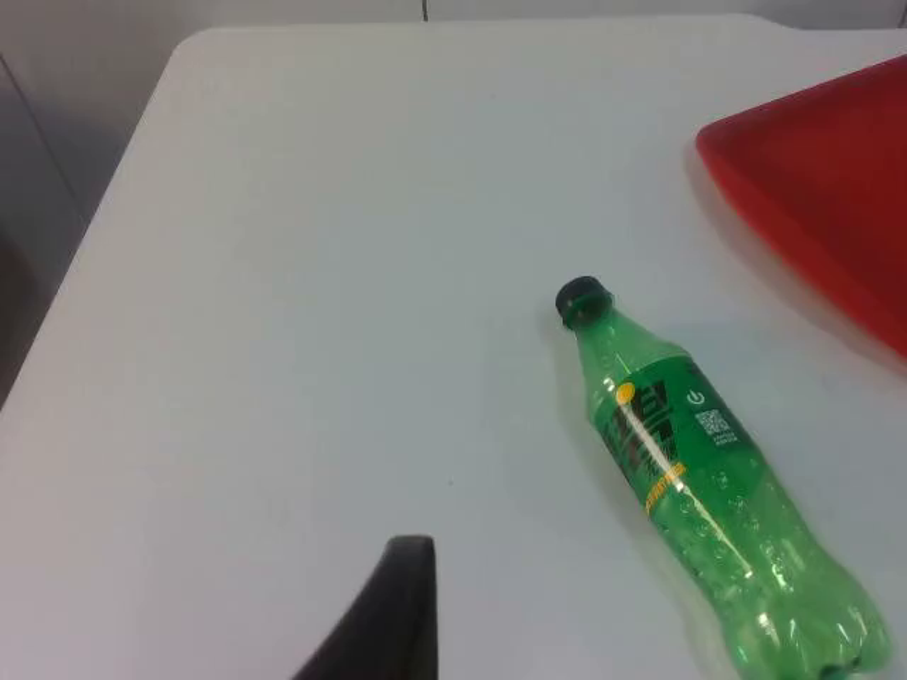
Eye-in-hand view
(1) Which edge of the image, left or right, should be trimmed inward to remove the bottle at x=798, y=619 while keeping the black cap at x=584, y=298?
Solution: Right
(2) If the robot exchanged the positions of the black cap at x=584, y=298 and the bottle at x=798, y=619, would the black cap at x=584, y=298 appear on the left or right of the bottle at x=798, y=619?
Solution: Right
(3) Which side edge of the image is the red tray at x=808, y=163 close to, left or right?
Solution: Right
